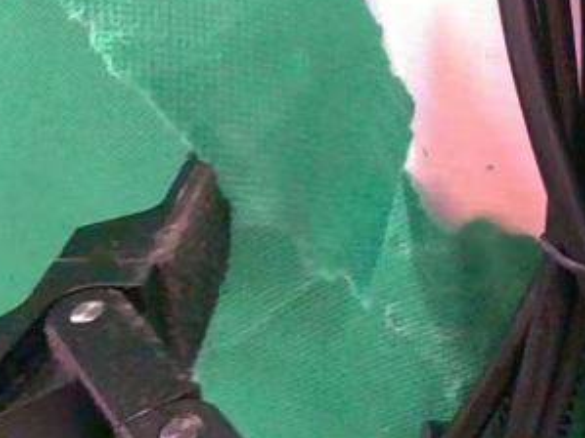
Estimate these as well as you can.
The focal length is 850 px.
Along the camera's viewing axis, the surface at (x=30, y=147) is 25.5 centimetres out.
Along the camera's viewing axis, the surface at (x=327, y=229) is 18.2 centimetres out.
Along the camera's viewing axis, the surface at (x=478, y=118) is 16.4 centimetres out.
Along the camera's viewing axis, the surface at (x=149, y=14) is 15.3 centimetres out.
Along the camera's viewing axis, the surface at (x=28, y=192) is 26.3 centimetres out.
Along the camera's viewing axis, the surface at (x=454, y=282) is 17.9 centimetres out.
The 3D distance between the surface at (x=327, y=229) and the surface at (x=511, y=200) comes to 3.9 centimetres.
